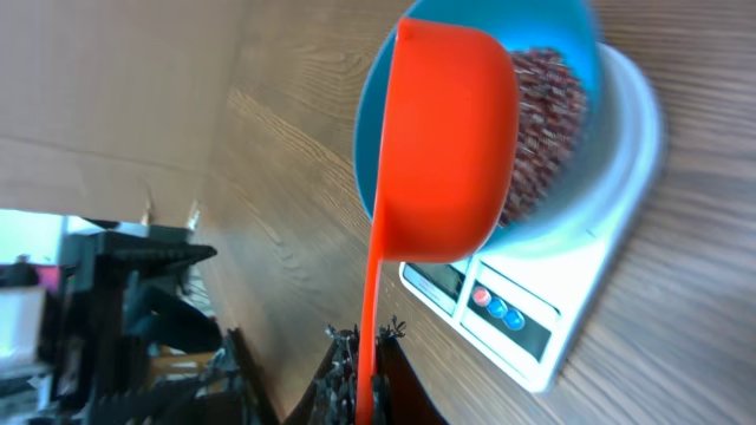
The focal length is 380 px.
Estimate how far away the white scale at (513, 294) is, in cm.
24.5
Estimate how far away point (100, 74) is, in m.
0.753
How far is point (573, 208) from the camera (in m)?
0.215
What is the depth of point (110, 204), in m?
0.872
